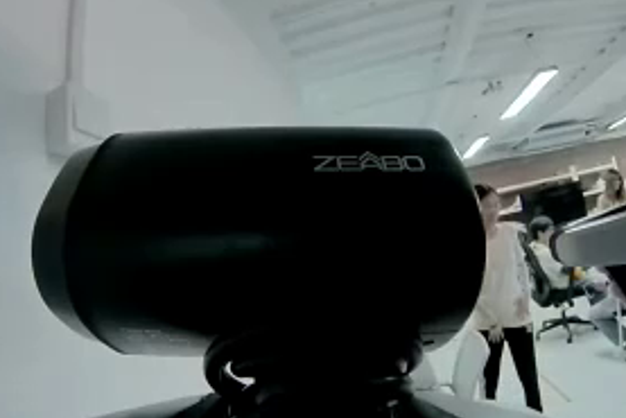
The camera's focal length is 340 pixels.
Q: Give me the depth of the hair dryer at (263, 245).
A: 9.6 cm.
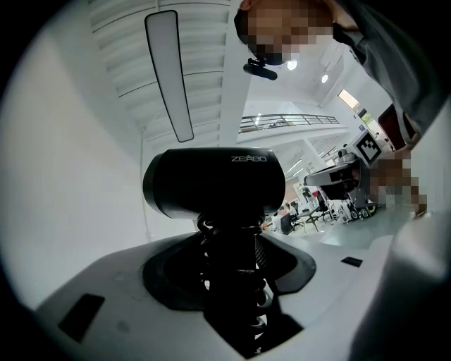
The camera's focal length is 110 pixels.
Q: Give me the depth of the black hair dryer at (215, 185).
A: 9.6 cm.
